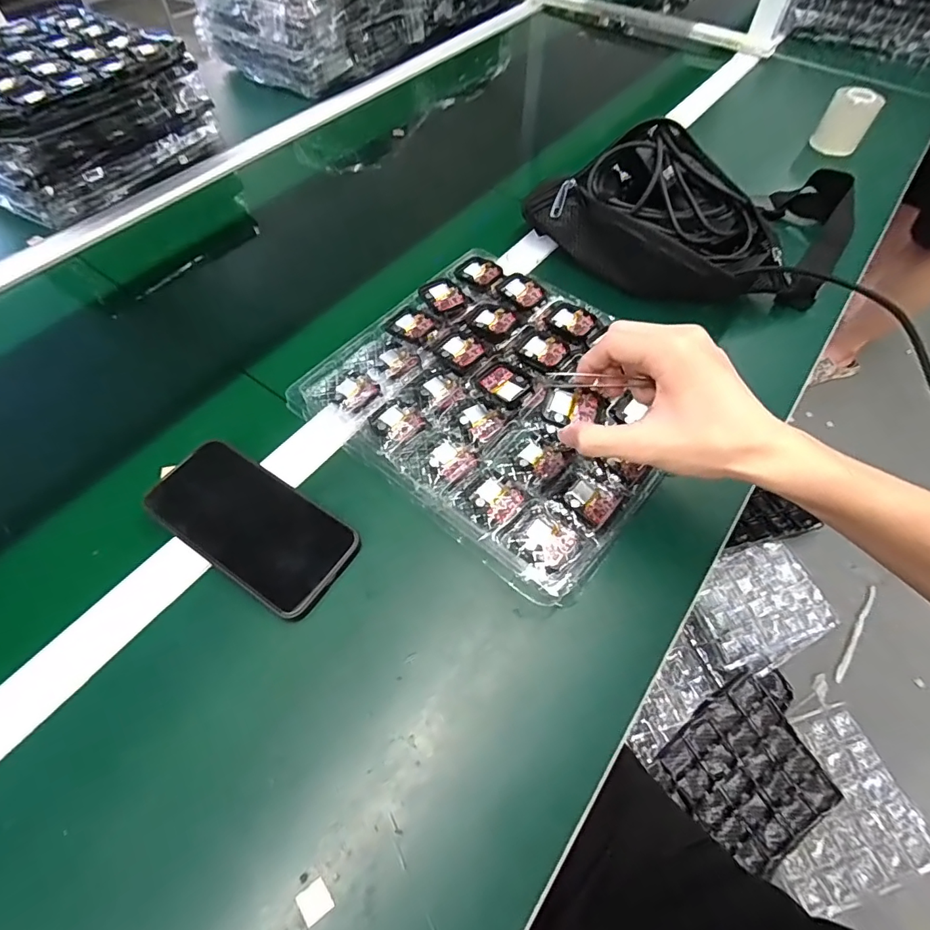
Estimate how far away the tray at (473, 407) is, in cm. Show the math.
Endpoints: (327, 356), (592, 571)
Actual span: about 30.5 cm
Span in pixels = sqrt((592 - 327)^2 + (571 - 356)^2) = 341 px
Focal length: about 490 px
Depth = focal length * actual span / span in pixels = 490 * 30.5 / 341 = 43.8 cm
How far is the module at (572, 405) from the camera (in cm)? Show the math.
Endpoints: (541, 408), (597, 408)
Actual span: about 4.2 cm
Span in pixels = 597 - 541 = 56 px
Depth = focal length * actual span / span in pixels = 490 * 4.2 / 56 = 36.8 cm
